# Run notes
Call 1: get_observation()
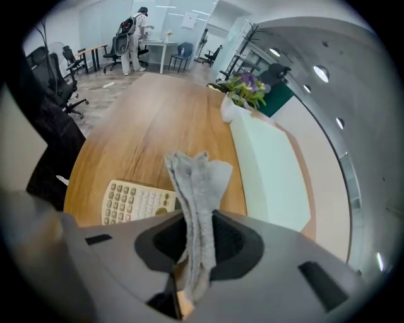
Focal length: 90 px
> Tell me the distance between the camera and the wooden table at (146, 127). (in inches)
The wooden table at (146, 127) sits about 7.3 inches away.
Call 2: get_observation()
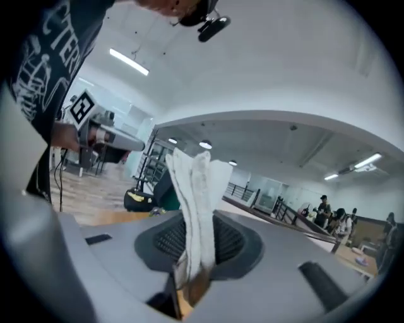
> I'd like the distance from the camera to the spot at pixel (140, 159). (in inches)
124.4 inches.
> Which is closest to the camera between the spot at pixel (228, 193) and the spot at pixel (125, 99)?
The nearer one is the spot at pixel (125, 99).
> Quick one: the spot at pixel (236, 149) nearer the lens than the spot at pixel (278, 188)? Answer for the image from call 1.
no
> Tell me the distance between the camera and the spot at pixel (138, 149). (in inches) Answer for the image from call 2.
It's roughly 7.7 inches from the lens.
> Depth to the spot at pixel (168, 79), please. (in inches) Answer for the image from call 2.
Roughly 101.7 inches.
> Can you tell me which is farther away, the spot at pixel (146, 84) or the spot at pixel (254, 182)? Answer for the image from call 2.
The spot at pixel (254, 182) lies farther out.
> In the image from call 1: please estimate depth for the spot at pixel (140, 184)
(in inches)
5.6 inches.
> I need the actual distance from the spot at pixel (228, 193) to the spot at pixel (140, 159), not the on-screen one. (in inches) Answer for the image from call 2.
My estimate is 245.7 inches.
